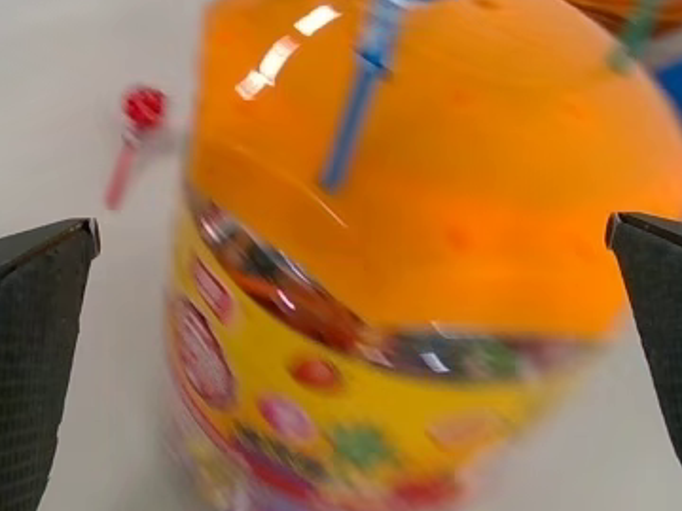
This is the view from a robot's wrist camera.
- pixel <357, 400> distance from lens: 7.4 inches
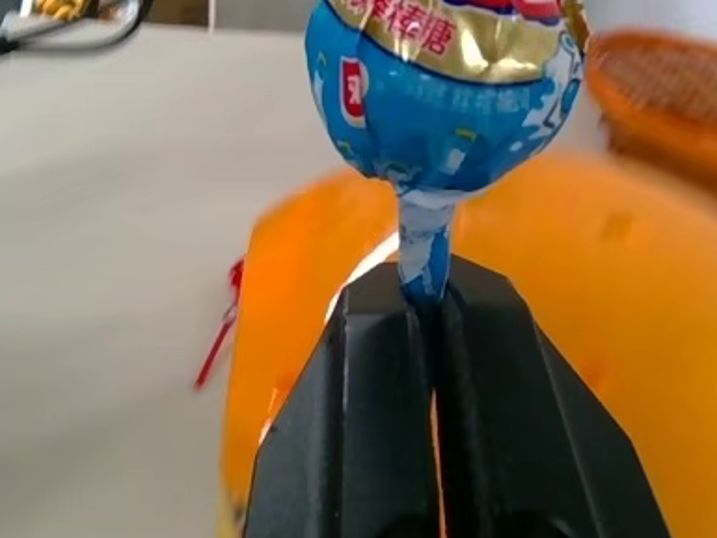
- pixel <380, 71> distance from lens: 3.1 inches
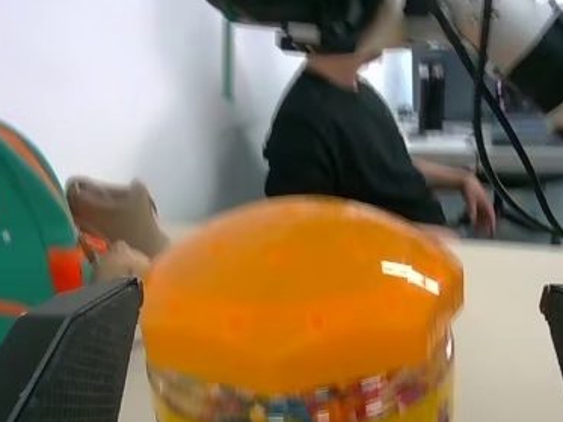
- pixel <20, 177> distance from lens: 17.2 inches
